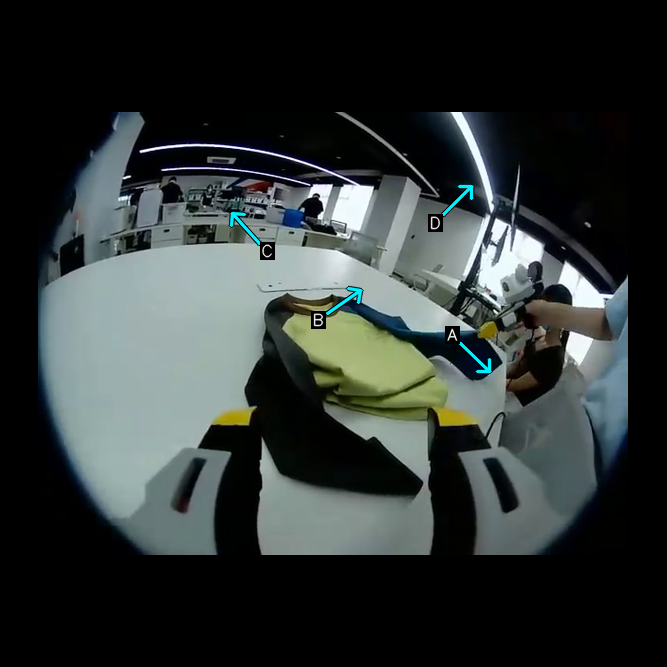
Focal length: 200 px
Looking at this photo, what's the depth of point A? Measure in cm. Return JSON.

{"answer_cm": 34.1}

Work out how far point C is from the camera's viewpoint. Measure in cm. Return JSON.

{"answer_cm": 399.6}

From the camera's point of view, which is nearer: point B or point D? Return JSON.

{"answer": "point B"}

